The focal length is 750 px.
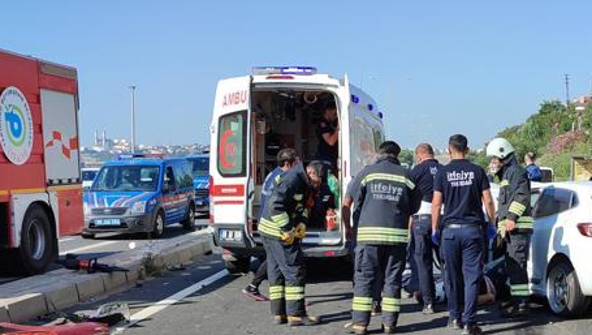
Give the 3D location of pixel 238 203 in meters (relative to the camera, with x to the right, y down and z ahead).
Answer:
(-0.77, 0.50, 10.37)

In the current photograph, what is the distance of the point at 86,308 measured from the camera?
363 inches

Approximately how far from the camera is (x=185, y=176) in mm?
22094

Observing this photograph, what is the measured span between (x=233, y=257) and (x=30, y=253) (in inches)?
117

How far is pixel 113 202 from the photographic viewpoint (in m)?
18.5

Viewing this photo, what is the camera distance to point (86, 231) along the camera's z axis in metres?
18.4

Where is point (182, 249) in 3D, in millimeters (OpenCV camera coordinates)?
(-2050, 1499, 13903)

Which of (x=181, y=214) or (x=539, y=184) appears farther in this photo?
(x=181, y=214)

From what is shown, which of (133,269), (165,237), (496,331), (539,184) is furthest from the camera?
(165,237)

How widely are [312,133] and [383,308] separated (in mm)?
6586

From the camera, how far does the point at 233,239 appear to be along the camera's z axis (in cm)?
1038

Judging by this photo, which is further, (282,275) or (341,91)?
(341,91)

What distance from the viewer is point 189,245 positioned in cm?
1451

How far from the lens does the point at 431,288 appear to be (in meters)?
8.20

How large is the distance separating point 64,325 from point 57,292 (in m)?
1.63

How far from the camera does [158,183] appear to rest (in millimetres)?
19542

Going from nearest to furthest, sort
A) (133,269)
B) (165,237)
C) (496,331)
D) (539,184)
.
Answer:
(496,331)
(539,184)
(133,269)
(165,237)

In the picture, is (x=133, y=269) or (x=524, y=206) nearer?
(x=524, y=206)

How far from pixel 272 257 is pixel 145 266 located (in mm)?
4647

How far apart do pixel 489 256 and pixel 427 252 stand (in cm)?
115

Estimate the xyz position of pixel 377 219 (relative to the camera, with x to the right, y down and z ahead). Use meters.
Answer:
(0.79, 0.50, 7.22)

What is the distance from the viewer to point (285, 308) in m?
7.88

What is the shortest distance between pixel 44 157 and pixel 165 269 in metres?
2.63
